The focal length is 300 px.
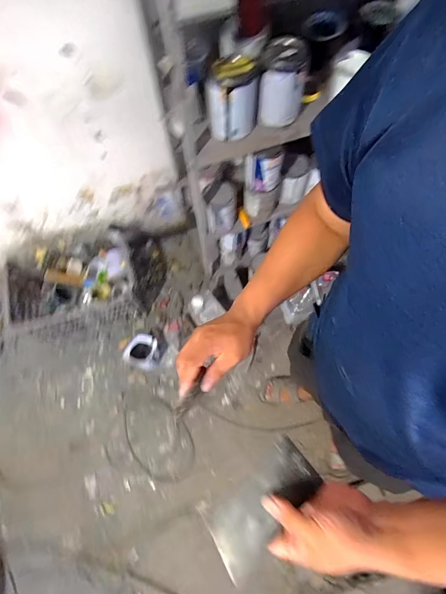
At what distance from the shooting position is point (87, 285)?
133.1cm

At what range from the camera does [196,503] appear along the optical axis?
3.789 ft

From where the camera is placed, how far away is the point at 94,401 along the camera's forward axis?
132.7cm

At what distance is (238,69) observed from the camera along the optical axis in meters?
0.63

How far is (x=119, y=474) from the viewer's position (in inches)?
46.38

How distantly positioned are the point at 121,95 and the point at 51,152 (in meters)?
0.29

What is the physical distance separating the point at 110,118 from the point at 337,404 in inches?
39.82

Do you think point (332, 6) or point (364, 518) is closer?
point (364, 518)

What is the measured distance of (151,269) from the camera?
1.58 metres

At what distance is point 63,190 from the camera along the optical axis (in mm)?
1104

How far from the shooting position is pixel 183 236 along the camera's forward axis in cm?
156.3

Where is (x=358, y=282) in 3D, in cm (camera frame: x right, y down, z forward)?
(13.7, -1.5, 29.9)

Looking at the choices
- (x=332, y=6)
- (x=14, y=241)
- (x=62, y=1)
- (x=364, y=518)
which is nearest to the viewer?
(x=364, y=518)

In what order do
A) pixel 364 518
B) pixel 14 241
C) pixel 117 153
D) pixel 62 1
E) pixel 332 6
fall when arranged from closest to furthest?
pixel 364 518 < pixel 62 1 < pixel 332 6 < pixel 117 153 < pixel 14 241

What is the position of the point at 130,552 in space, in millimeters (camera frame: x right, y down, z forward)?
(-337, 932, 1075)

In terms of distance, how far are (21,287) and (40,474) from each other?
2.571ft

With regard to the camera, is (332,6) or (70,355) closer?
(332,6)

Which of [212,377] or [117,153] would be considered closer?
[212,377]

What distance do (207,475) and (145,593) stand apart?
0.41 m

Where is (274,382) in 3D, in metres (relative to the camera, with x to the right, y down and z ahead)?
(0.222, 0.371, 1.281)

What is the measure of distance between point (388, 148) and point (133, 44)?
891mm

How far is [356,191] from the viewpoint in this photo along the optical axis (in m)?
0.27

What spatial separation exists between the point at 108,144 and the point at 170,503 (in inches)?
52.86
